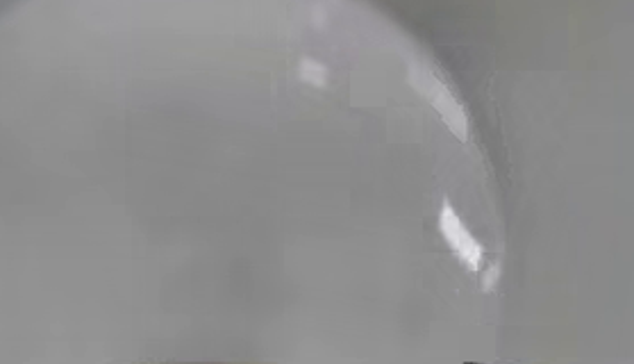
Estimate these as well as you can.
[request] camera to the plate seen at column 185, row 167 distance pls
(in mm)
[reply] About 364 millimetres
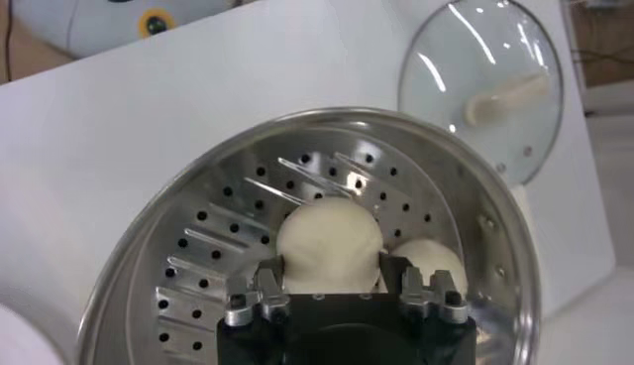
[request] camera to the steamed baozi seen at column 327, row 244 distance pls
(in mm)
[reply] About 227 millimetres
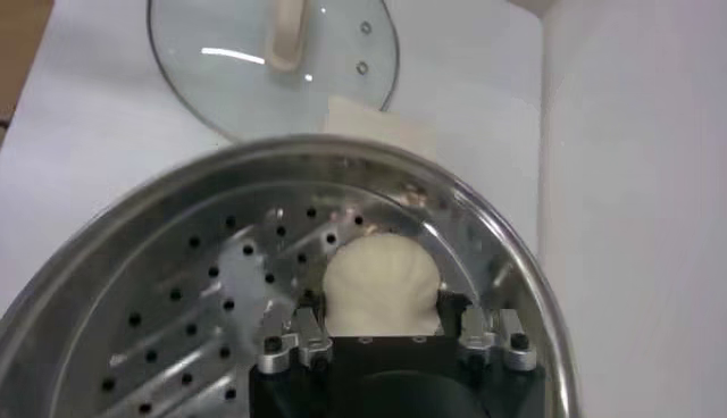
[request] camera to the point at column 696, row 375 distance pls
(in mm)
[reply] About 326 millimetres
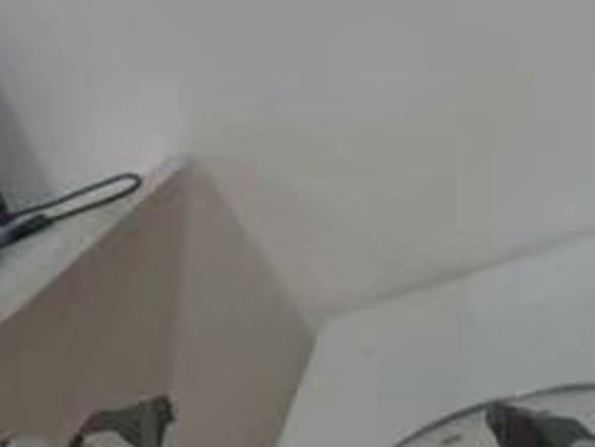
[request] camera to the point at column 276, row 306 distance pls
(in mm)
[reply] About 805 millimetres
